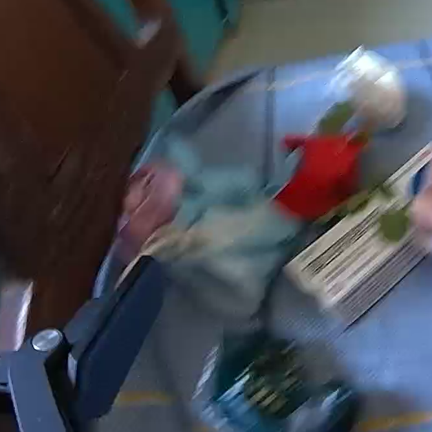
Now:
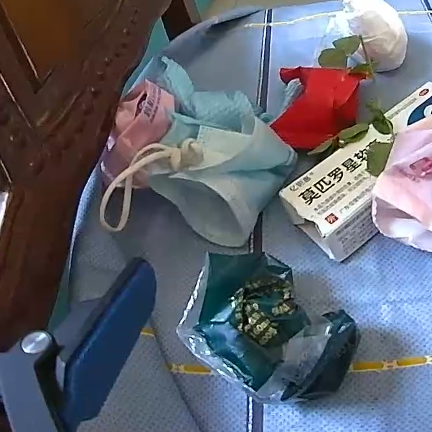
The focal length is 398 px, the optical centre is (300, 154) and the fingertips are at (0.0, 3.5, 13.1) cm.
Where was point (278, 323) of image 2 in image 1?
[286, 395]
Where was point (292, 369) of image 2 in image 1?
out of view
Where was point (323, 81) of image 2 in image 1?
[323, 152]
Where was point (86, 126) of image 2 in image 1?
[98, 211]
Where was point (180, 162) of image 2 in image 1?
[188, 245]
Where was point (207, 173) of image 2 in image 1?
[215, 255]
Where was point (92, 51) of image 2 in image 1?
[97, 135]
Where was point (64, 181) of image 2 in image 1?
[81, 263]
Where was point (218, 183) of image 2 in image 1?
[226, 263]
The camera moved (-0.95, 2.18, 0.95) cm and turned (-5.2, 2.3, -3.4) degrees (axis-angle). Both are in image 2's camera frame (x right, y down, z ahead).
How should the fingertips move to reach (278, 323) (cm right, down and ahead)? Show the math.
Same point in image 1: (286, 395)
Lens distortion: too large to triangulate
Estimated depth ≈ 13.6 cm
Right of the camera ≈ -0.8 cm
Down from the camera ≈ 6.2 cm
Offset = (right, down, depth) - fingertips = (-0.8, 6.2, 13.6) - (0.0, 3.5, 13.1) = (-0.8, 2.7, 0.5) cm
Would closing now pinch that exact spot? no
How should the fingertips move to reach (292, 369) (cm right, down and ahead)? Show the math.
Same point in image 1: out of view, so can't triangulate
Estimated depth ≈ 12.6 cm
Right of the camera ≈ -0.3 cm
Down from the camera ≈ 7.6 cm
Offset = (right, down, depth) - fingertips = (-0.3, 7.6, 12.6) - (0.0, 3.5, 13.1) = (-0.3, 4.1, -0.5) cm
Would closing now pinch that exact spot? no
